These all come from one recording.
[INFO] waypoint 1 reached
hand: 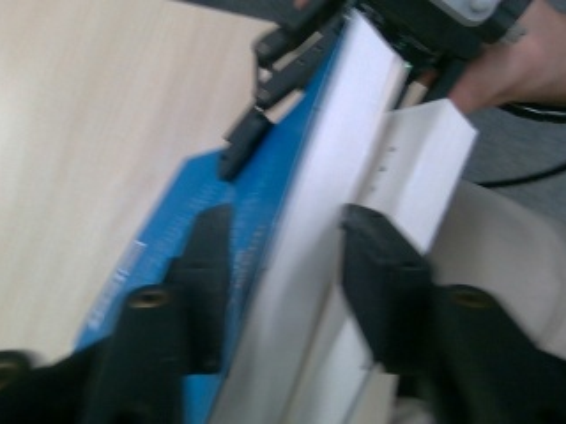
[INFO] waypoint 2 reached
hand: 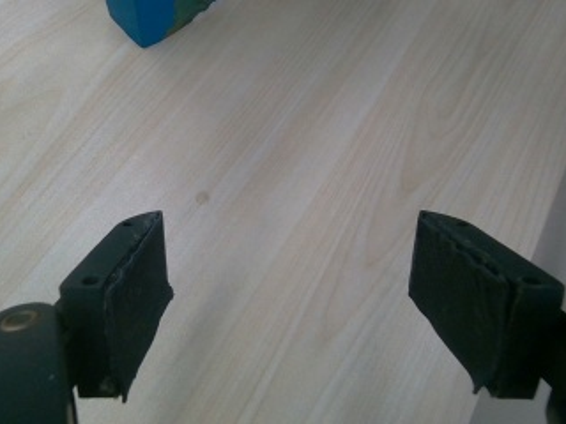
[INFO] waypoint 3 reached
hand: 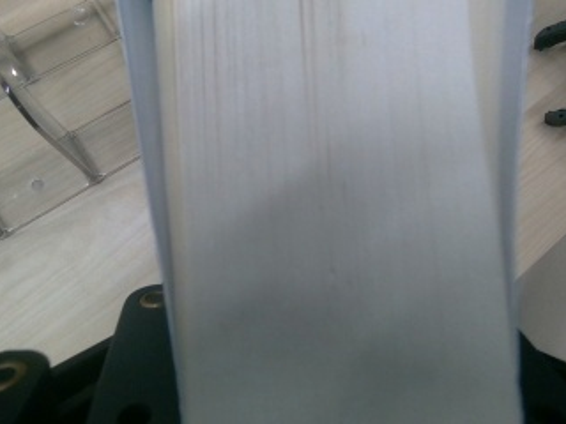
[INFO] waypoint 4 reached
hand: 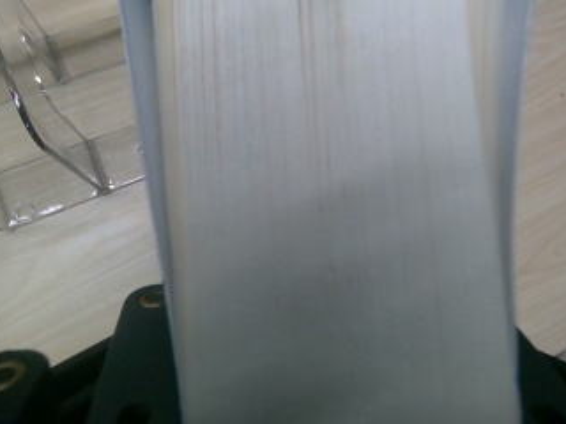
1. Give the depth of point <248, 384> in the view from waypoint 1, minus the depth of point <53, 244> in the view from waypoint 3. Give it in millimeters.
-154 millimeters
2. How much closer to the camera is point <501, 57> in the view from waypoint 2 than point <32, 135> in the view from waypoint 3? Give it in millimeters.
43 millimeters
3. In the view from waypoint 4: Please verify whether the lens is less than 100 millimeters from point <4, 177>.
no
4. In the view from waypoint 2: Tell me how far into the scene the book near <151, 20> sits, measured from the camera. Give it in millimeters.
~180 millimeters
